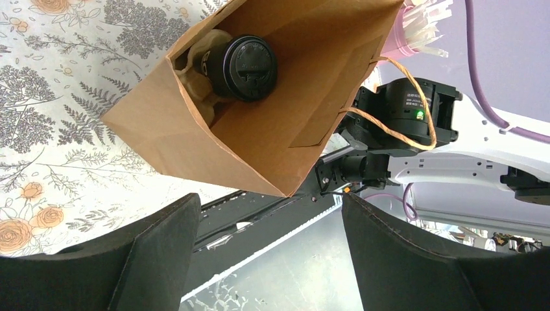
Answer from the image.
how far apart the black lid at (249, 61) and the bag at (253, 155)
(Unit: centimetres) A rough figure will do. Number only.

15

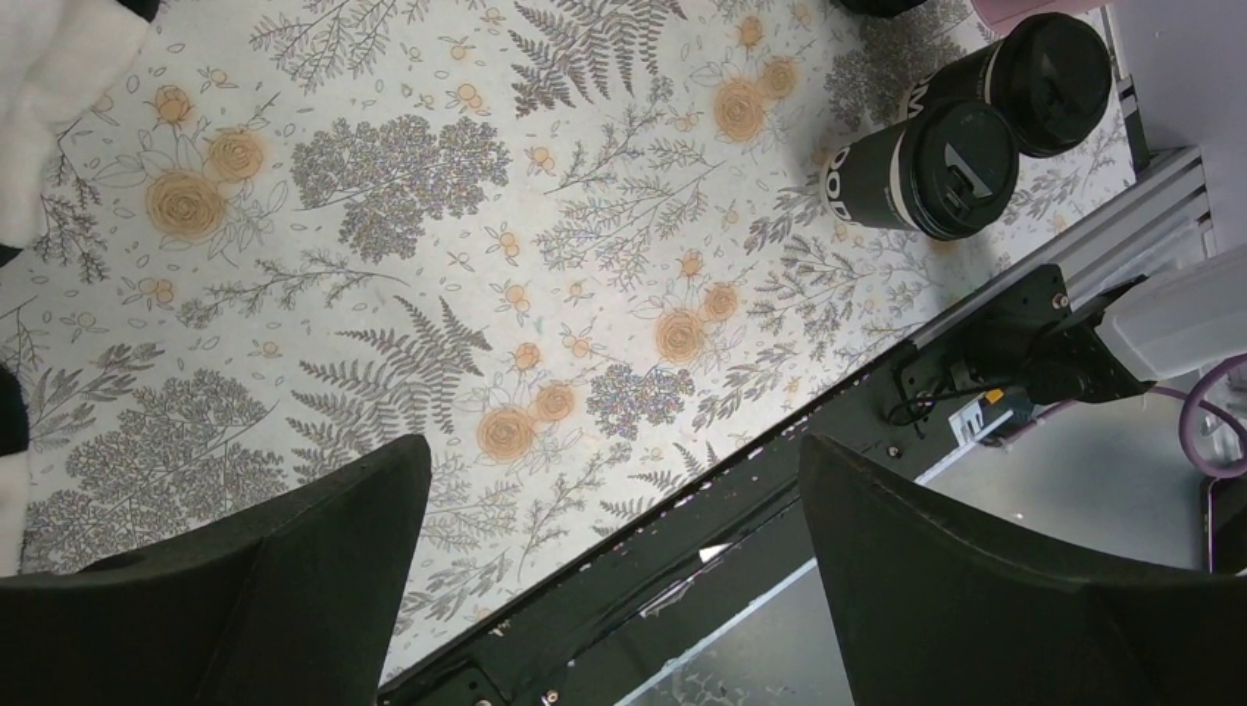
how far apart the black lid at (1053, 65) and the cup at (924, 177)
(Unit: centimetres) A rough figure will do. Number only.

12

